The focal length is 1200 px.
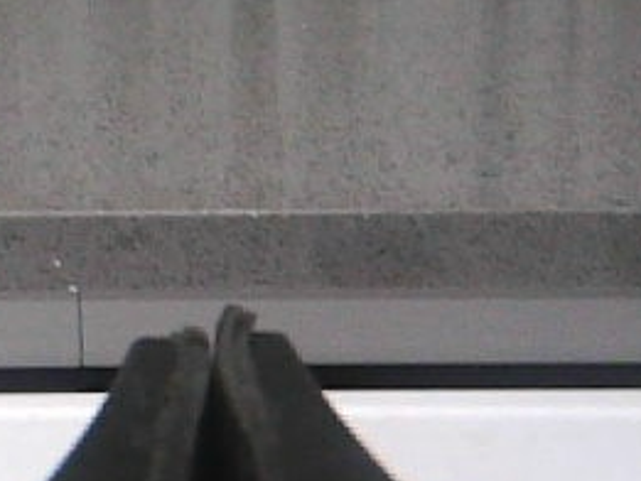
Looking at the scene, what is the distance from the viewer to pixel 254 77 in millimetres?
688

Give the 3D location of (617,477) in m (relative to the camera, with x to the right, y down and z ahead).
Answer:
(0.123, 0.098, 0.530)

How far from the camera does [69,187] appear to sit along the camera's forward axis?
0.544 metres

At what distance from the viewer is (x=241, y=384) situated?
0.362 ft

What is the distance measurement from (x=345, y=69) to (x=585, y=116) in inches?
5.53

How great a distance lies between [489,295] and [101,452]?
0.483m

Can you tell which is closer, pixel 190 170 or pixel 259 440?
pixel 259 440

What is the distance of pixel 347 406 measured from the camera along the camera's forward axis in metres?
0.567

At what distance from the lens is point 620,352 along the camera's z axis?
58.1cm

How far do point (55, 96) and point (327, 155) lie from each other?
0.169 meters

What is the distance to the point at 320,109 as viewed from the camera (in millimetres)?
640

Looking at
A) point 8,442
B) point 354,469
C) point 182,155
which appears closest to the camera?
point 354,469

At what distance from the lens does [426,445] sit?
0.544 m

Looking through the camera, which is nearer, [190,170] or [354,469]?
[354,469]

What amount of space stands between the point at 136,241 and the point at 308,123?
5.31 inches

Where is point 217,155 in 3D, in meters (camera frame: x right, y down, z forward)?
(-0.050, -0.041, 0.583)

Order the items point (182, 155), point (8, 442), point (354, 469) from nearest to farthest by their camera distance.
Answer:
point (354, 469) < point (8, 442) < point (182, 155)

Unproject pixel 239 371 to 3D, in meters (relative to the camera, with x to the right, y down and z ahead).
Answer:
(-0.008, 0.012, 0.113)

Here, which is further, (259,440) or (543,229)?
(543,229)

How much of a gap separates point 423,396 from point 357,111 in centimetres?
15.5

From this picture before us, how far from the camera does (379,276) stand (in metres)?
0.543

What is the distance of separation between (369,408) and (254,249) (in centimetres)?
9.5

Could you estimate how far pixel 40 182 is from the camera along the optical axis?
0.549 metres
